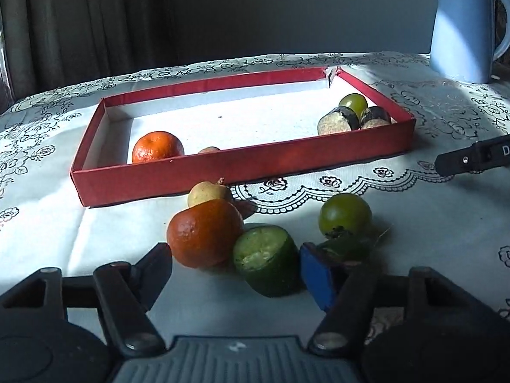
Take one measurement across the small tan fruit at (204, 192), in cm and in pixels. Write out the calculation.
Real size ≈ 2.8 cm
Edges: (187, 196), (227, 187)
Apparent size = √((227 - 187)² + (196 - 187)²) = 41 px
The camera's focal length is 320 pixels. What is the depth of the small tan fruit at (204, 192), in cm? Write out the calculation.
Distance from the camera = focal length · real size / apparent size = 320 · 2.8 / 41 = 21.9 cm
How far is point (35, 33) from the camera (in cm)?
59.7
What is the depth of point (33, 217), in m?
0.233
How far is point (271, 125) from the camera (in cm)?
35.1
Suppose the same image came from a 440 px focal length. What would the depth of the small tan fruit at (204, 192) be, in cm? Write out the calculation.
Distance from the camera = focal length · real size / apparent size = 440 · 2.8 / 41 = 30.0 cm
